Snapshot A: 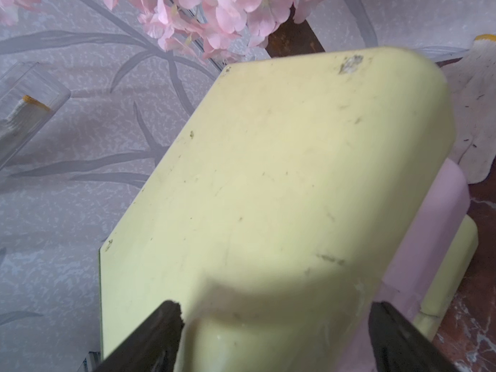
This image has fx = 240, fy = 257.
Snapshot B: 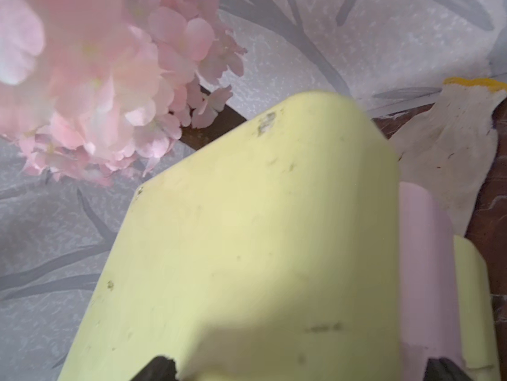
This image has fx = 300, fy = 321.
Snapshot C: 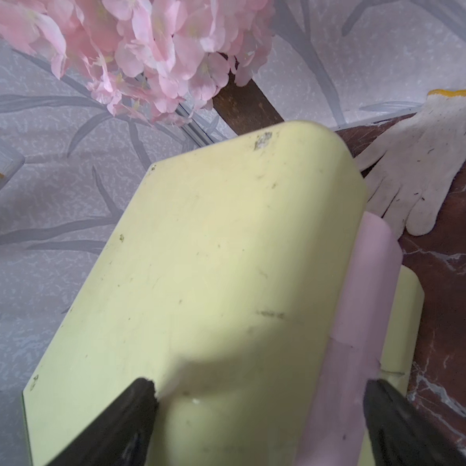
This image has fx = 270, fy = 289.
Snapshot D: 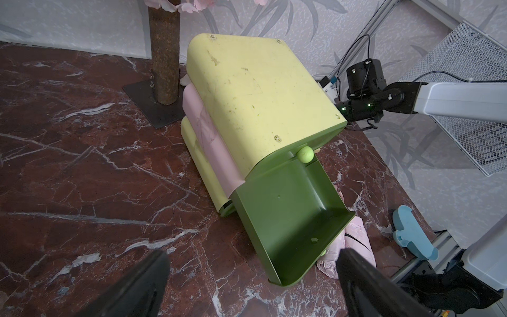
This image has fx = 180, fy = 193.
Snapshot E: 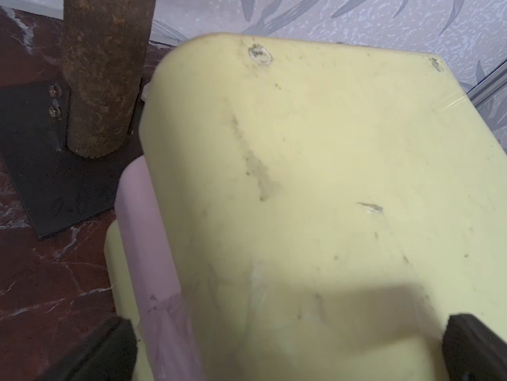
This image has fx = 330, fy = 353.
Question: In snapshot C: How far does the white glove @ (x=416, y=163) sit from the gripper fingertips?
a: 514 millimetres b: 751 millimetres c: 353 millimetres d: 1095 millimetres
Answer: c

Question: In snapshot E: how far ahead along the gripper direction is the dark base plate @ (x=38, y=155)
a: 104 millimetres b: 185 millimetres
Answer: b

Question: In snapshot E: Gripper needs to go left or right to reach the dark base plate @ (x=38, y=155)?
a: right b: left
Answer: b

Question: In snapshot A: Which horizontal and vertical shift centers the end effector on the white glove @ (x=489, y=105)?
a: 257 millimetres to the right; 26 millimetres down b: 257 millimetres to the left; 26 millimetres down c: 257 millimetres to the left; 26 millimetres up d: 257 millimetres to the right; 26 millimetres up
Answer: d

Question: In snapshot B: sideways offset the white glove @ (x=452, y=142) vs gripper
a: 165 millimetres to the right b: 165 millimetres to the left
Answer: a

